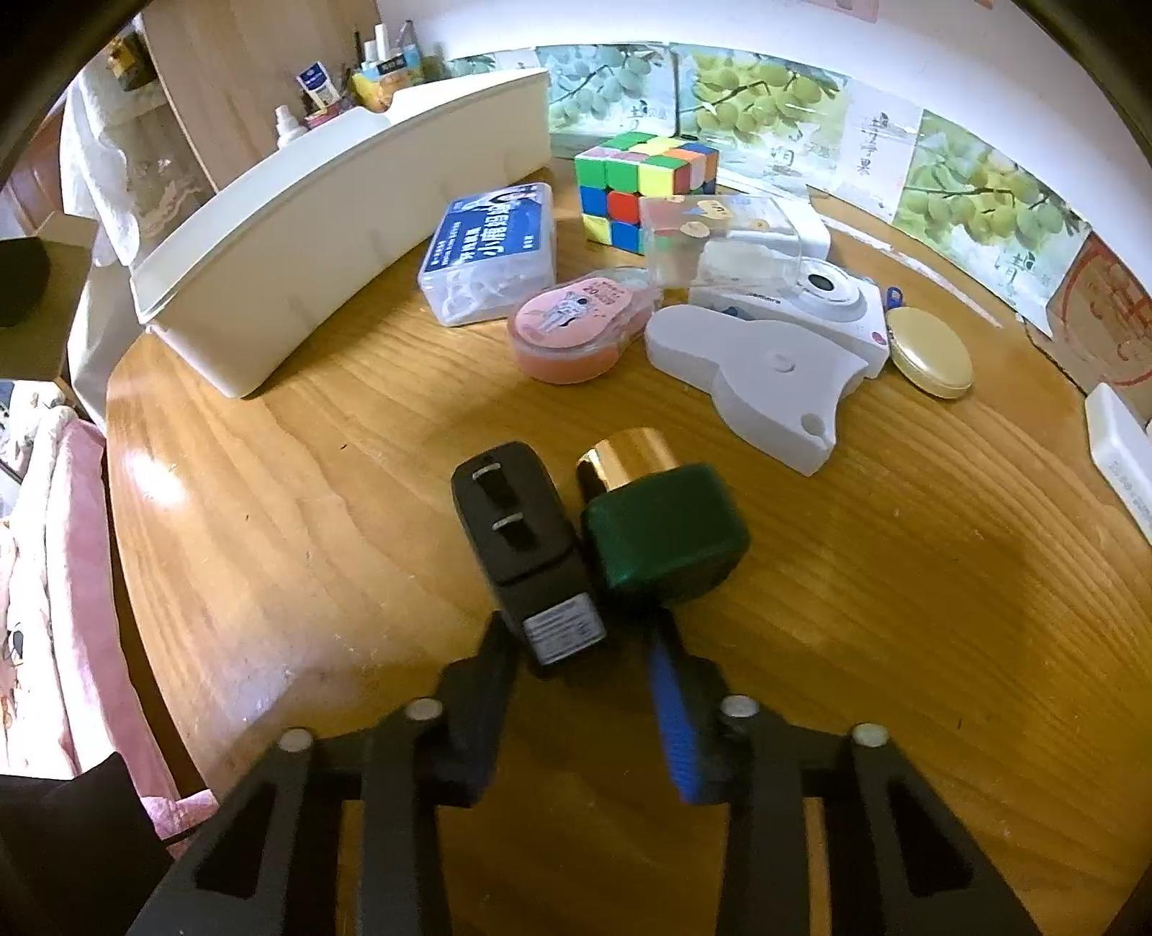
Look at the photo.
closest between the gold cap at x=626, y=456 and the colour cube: gold cap
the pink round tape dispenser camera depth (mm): 158
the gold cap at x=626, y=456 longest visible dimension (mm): 26
